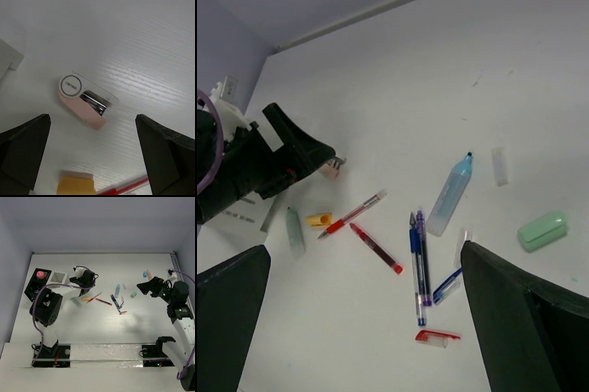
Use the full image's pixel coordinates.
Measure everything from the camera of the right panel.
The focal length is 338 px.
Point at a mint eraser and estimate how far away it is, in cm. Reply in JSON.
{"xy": [543, 230], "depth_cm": 30.9}
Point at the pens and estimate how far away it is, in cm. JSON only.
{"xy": [418, 264], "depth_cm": 39.0}
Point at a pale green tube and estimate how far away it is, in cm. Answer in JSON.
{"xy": [295, 231], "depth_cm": 55.6}
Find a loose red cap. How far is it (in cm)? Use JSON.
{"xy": [437, 336], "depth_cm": 35.4}
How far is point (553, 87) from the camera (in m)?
0.363
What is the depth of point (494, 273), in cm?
10.8
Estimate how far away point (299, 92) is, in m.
0.718
